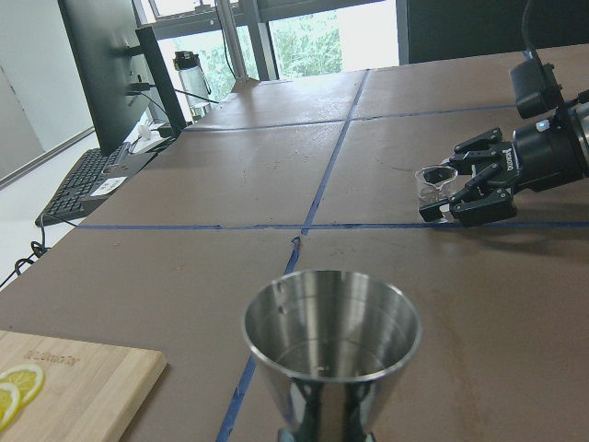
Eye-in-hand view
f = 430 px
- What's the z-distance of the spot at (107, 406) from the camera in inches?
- Maybe 14.5 inches.
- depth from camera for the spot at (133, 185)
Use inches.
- Around 31.8 inches.
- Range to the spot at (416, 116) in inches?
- I'd estimate 33.4 inches.
